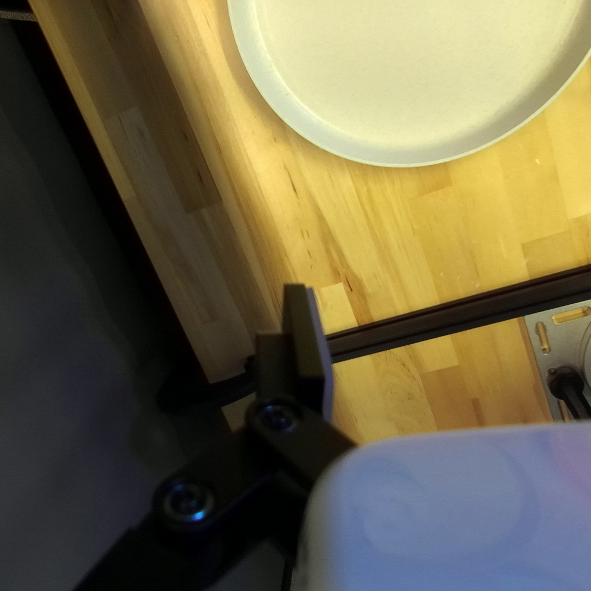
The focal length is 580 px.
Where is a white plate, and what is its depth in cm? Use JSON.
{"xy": [404, 81], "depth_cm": 41.7}
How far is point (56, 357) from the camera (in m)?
0.528
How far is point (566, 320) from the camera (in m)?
0.461
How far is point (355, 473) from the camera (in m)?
0.074
